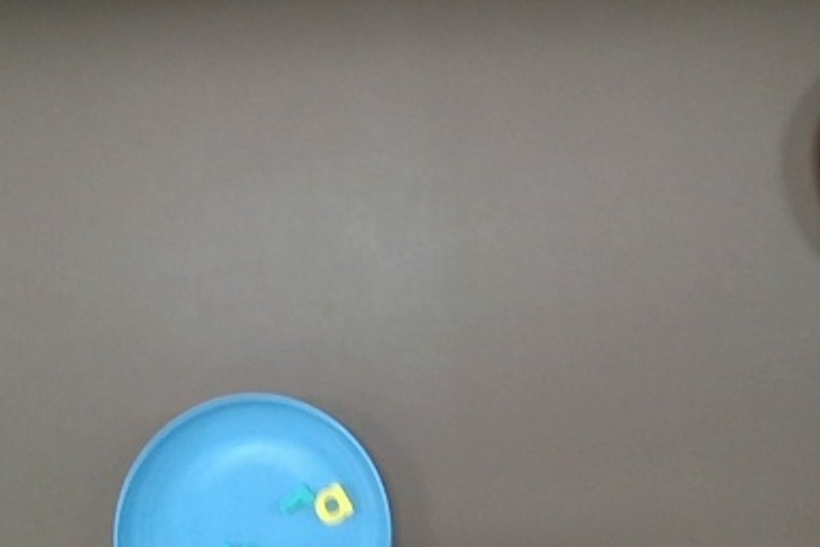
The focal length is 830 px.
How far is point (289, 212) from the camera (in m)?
0.642
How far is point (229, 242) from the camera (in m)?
0.639
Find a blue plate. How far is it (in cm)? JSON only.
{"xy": [255, 507], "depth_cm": 60.7}
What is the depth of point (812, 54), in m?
0.665
